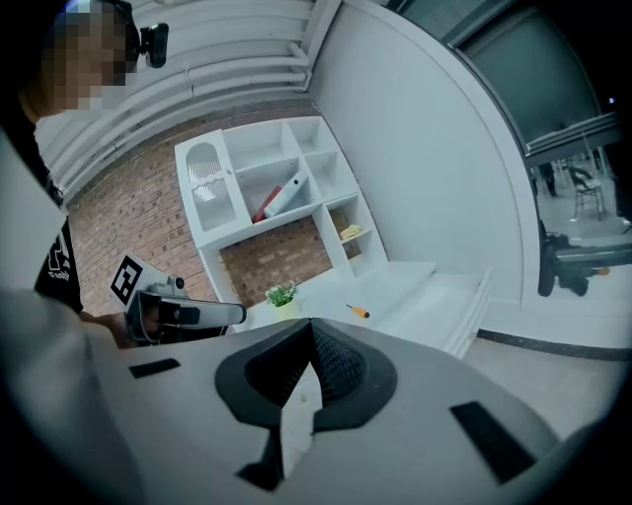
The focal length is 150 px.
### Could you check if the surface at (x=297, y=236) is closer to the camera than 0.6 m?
no

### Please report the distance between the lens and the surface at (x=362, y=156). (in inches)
roughly 42.0 in

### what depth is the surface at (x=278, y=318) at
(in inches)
roughly 29.4 in

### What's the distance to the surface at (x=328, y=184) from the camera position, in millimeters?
roughly 1093 mm

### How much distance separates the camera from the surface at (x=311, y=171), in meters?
roughly 1.045 m

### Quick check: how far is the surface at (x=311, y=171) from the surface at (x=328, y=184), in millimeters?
roughly 165 mm

